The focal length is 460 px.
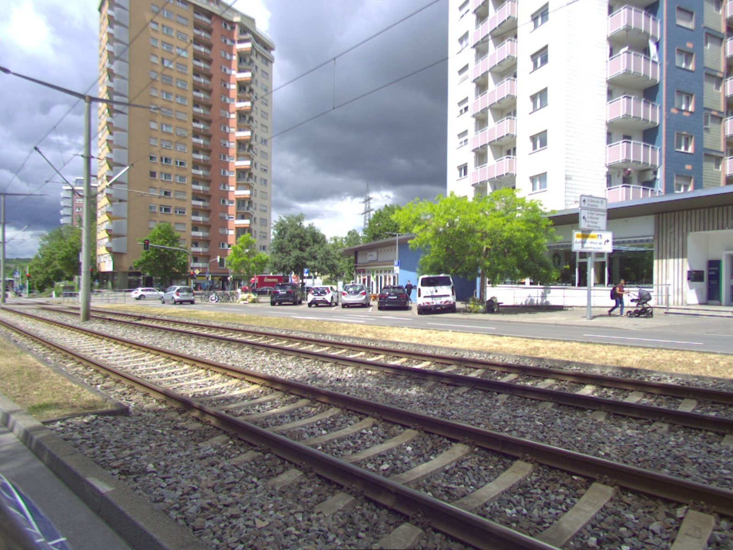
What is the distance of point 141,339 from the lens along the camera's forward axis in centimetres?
1296

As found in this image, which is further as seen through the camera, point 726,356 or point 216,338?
point 216,338

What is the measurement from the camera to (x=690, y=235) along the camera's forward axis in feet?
63.6

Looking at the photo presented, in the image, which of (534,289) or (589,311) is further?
(534,289)

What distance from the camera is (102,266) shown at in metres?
81.6

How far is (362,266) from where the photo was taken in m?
54.5

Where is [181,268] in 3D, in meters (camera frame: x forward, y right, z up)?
(74.99, -29.82, 0.95)

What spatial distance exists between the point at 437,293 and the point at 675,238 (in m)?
10.8

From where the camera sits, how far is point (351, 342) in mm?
11290

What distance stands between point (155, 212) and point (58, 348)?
75.4 m

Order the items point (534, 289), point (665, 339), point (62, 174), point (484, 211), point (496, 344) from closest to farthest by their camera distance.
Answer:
point (496, 344) → point (665, 339) → point (62, 174) → point (484, 211) → point (534, 289)

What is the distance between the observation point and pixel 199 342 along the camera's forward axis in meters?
12.3

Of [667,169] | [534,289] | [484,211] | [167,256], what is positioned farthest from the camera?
[167,256]

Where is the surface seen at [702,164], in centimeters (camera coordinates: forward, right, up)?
(3075, 2318, 739)

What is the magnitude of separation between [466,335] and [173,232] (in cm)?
7002

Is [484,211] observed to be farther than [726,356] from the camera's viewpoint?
Yes

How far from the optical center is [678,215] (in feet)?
64.4

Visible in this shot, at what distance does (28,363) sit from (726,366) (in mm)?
11311

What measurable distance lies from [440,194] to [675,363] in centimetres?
1641

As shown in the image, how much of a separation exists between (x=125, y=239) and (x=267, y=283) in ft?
77.7

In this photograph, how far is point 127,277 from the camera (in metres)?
77.1

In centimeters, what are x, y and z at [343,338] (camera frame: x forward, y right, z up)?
(1240, -62, -166)

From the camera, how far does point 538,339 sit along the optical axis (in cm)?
1095
